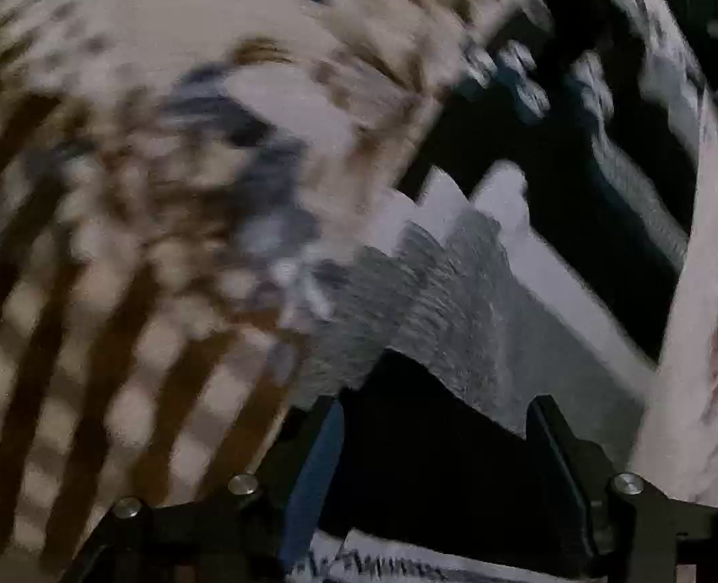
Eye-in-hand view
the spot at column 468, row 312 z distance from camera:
7.7 in
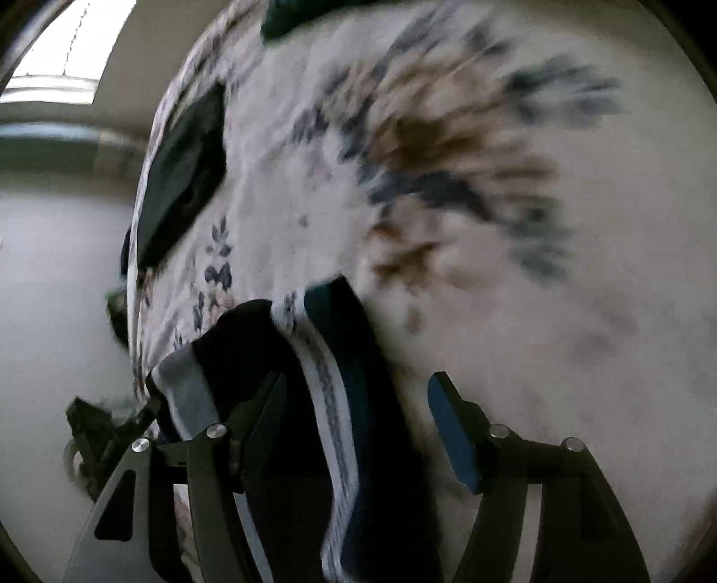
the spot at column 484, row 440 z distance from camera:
2.7 in
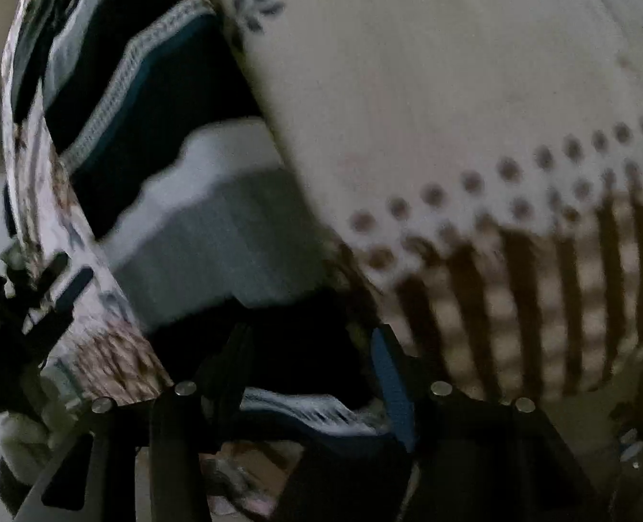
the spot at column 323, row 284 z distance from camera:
7.5 in
